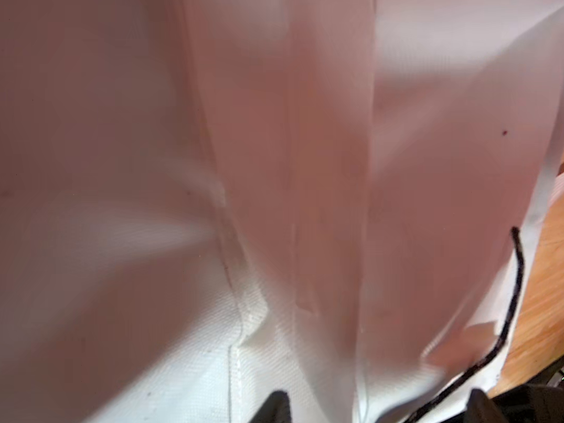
Tell me the distance between the camera and point (x=547, y=279). In mm, please. 303 millimeters.
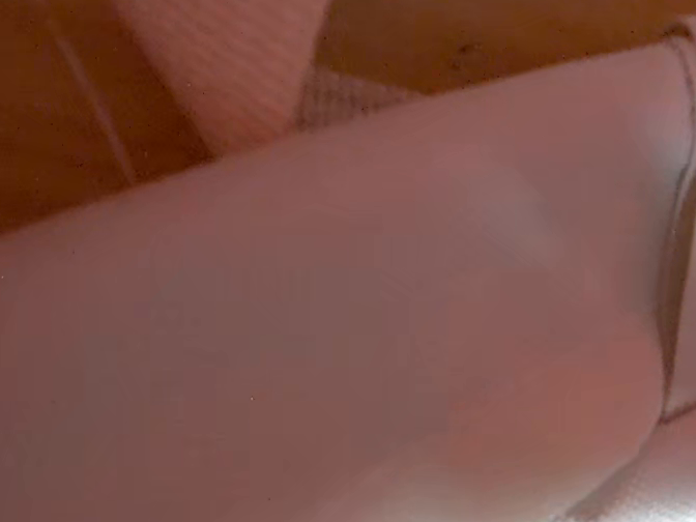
Tell me the distance between the camera and point (x=51, y=176). In mm, please. 89 millimeters.
